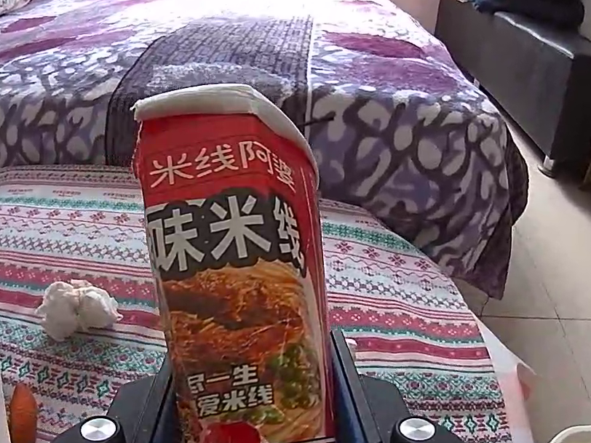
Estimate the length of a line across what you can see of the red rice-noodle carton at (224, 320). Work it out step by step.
Physical size ≈ 3.4 cm
Edges: (162, 327), (325, 310)
Size in pixels = √((325 - 162)² + (327 - 310)²) = 164 px
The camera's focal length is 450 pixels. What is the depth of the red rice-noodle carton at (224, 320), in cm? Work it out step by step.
Distance = focal length · physical size / size in pixels = 450 · 3.4 / 164 = 9.3 cm
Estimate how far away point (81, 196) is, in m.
0.490
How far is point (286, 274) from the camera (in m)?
0.088
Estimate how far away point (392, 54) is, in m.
0.691
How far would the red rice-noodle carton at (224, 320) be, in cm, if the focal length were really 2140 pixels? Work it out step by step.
Distance = focal length · physical size / size in pixels = 2140 · 3.4 / 164 = 44.4 cm
